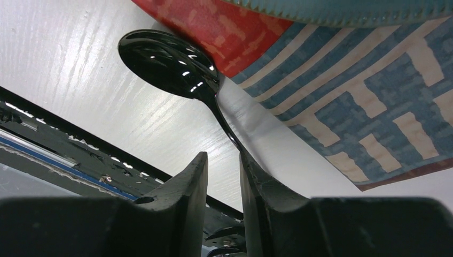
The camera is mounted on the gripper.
left or right of the gripper, the teal plate at [357, 13]?
To center on the teal plate at [357, 13], the arm must translate right.

If you want to line up with the black spoon at [162, 58], is it a left or a right move?
To center on the black spoon at [162, 58], the arm must translate left.

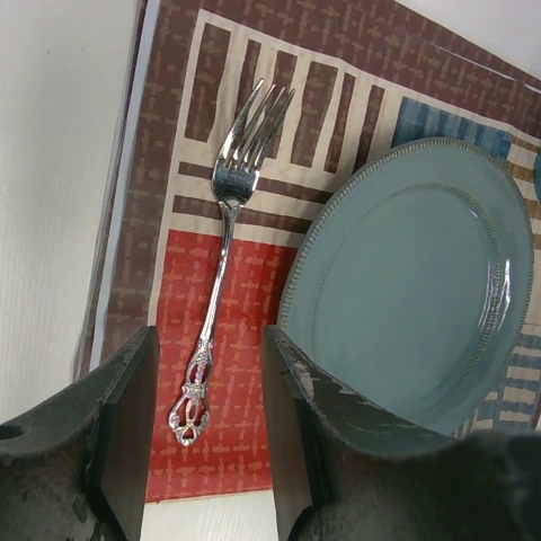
left or right of the gripper, the fork at [251, 134]?
To center on the fork at [251, 134], the arm must translate right.

If you want to line up with the teal plate at [405, 303], is it a left or a right move?
To center on the teal plate at [405, 303], the arm must translate right.

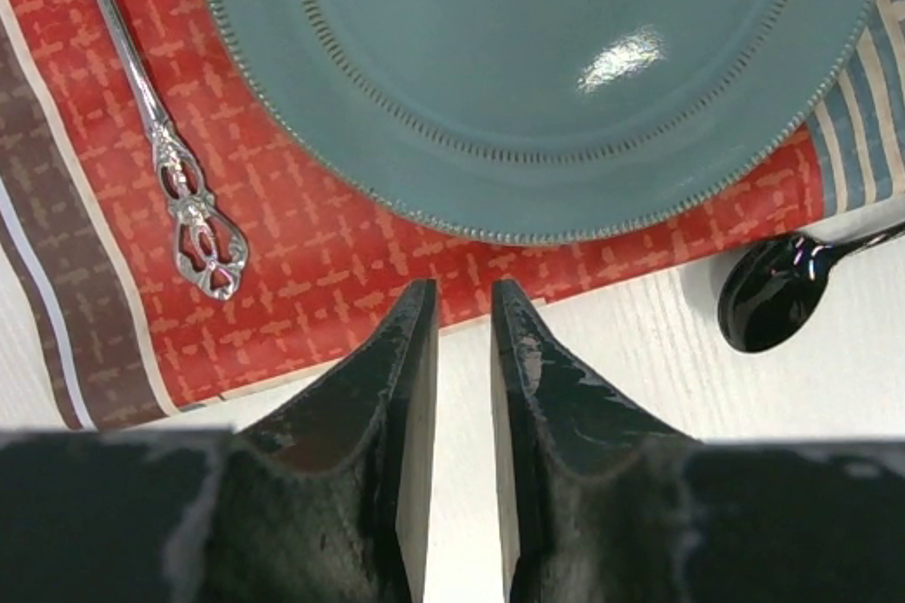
left or right of the gripper, the black spoon at [775, 286]?
To center on the black spoon at [775, 286], the arm must translate right.

